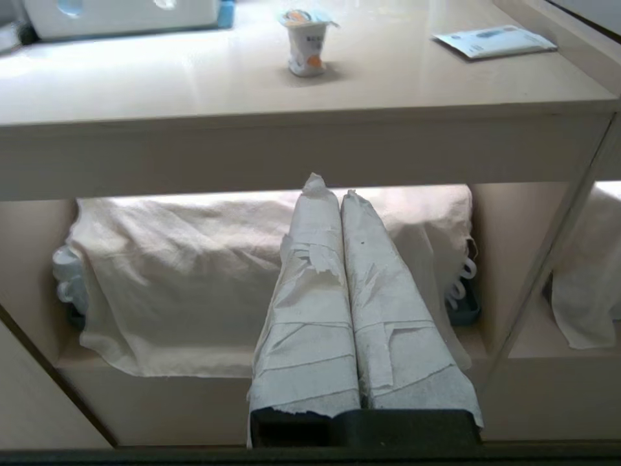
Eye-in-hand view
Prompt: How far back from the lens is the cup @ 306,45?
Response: About 465 millimeters

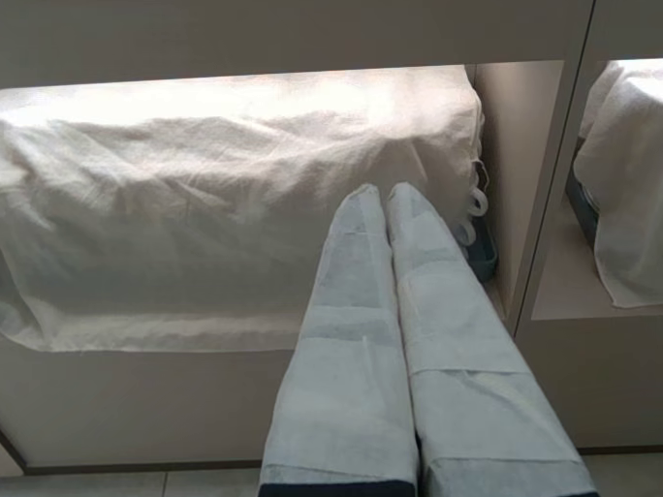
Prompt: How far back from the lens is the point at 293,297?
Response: About 879 millimeters

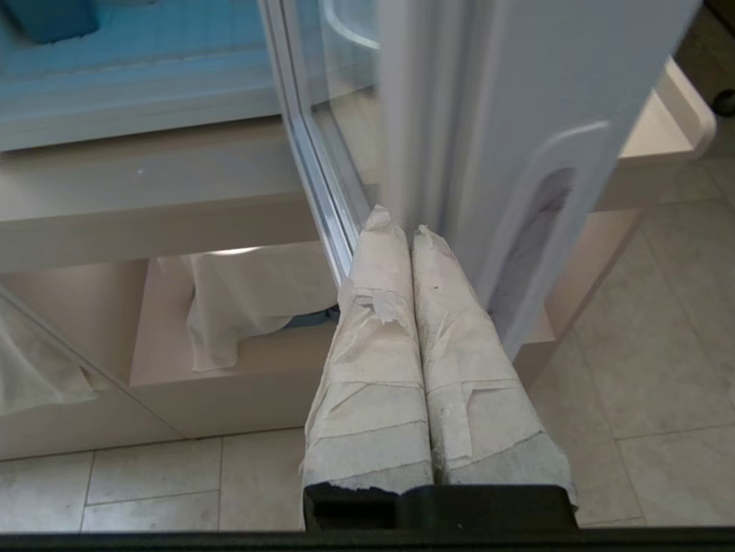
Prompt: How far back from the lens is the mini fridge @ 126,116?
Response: About 529 millimeters

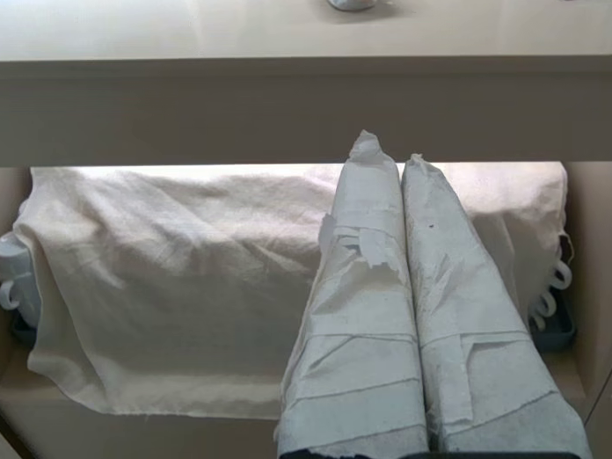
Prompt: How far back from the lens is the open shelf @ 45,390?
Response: About 816 millimeters

